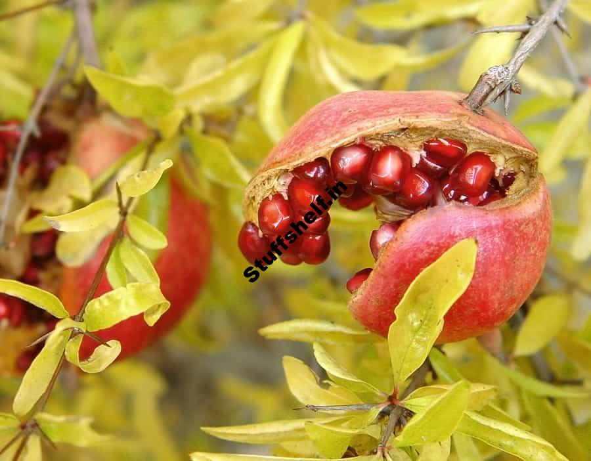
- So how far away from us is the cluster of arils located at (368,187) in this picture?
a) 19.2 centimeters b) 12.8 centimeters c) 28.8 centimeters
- c
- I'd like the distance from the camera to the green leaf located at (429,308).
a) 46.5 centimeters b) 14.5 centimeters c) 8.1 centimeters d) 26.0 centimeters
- d
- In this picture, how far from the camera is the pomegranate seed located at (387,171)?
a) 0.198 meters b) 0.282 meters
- b
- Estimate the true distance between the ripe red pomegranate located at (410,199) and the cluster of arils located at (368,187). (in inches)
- 0.4 inches
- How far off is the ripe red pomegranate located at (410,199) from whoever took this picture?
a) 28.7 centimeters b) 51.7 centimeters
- a
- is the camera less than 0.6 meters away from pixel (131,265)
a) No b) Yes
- b
